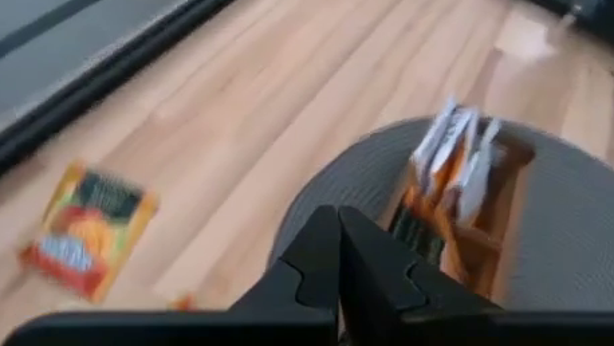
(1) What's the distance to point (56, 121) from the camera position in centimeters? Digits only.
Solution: 31.4
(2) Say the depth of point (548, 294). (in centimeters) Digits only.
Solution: 31.9
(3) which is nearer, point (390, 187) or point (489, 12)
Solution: point (390, 187)
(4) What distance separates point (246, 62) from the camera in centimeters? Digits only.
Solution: 39.2
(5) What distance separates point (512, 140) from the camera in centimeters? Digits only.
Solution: 30.6
